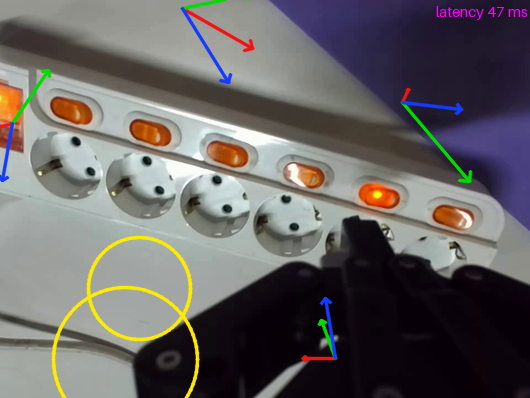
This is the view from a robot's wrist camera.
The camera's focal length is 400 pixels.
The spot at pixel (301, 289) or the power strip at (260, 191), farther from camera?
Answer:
The power strip at (260, 191)
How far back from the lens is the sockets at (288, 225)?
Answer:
About 246 mm
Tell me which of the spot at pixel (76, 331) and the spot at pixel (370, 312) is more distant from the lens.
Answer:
The spot at pixel (76, 331)
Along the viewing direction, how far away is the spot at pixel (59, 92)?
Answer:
About 216 mm
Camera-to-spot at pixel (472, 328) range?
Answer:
About 88 mm
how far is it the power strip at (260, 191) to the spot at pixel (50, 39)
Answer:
About 151 mm
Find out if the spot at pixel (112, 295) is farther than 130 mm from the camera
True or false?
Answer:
True
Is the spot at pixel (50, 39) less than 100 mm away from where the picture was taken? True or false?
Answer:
False
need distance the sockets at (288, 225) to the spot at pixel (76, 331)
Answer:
About 207 mm
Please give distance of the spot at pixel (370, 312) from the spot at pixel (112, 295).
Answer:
About 265 mm
